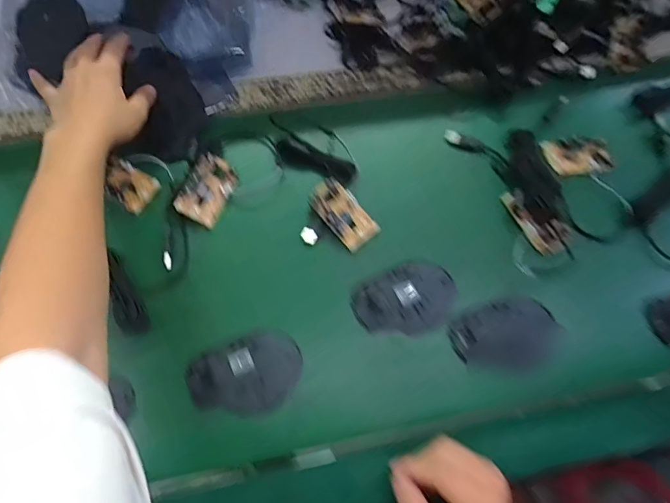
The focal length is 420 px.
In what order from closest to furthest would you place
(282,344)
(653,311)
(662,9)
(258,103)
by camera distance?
(282,344) < (653,311) < (258,103) < (662,9)

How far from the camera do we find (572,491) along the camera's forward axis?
37.29 inches

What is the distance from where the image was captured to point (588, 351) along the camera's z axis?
17.88 inches

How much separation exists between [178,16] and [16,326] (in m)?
0.48

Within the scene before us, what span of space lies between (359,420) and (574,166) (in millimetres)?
409

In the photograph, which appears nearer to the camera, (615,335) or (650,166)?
(615,335)

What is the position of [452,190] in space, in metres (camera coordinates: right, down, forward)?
(0.157, -0.082, 0.568)

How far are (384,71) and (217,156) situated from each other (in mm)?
270

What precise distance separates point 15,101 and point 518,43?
0.68m

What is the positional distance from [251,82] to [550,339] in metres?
0.48

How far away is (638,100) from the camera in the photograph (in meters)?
0.60

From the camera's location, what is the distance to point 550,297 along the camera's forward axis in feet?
1.52

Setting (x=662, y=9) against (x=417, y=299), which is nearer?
(x=417, y=299)

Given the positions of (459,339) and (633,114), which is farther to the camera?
(633,114)

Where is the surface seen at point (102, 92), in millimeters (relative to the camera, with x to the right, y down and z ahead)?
(-244, -166, 429)

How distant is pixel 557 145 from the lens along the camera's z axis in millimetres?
547

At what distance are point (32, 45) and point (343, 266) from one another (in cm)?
48.4

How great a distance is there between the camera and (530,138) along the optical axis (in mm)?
551

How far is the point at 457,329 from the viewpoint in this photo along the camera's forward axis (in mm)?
441

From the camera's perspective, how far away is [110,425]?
0.763 ft

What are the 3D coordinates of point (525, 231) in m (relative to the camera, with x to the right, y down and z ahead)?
(0.221, -0.023, 0.495)

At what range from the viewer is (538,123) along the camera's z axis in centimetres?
55.7

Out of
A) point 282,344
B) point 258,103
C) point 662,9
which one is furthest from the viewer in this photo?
point 662,9
